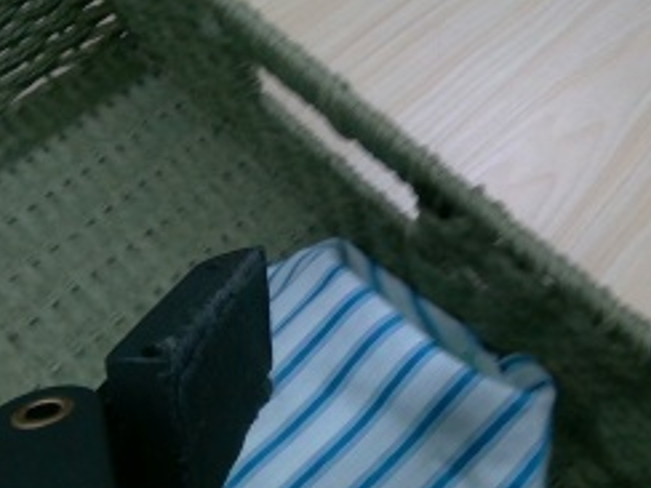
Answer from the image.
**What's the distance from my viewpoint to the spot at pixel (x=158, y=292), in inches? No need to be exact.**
approximately 11 inches

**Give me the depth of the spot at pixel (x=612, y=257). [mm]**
approximately 247 millimetres

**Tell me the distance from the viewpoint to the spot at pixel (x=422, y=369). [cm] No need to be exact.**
approximately 16 centimetres

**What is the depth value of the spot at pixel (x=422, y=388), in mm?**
approximately 157 millimetres

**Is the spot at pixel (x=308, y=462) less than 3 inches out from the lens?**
no

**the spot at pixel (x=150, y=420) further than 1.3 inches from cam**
yes

